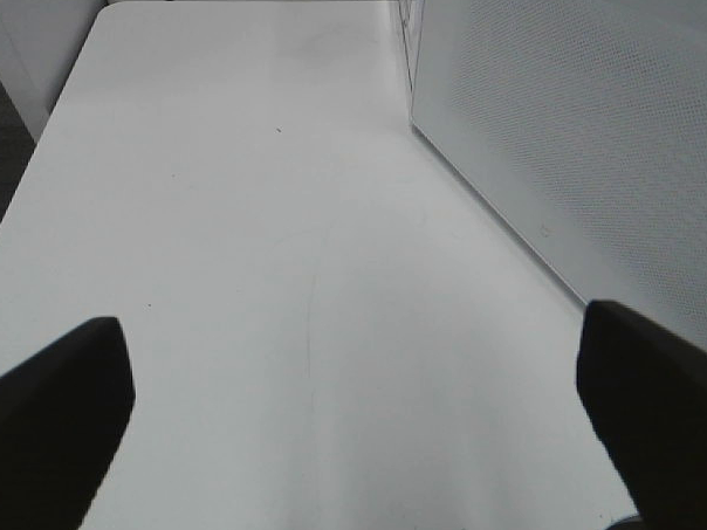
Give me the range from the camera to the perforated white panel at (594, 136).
Around 34.6cm
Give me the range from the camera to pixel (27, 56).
Around 52.4cm
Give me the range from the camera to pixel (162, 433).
Around 37.1cm
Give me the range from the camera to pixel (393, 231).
Around 47.3cm
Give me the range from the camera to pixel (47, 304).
Around 42.7cm
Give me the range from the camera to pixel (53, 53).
Around 57.0cm
